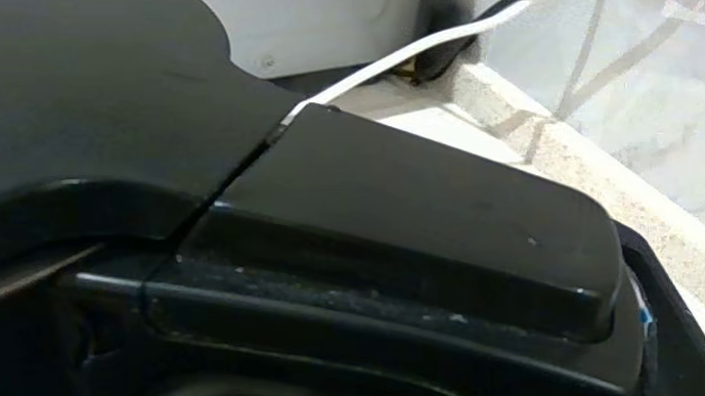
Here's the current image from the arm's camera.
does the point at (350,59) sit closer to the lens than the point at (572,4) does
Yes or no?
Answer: no
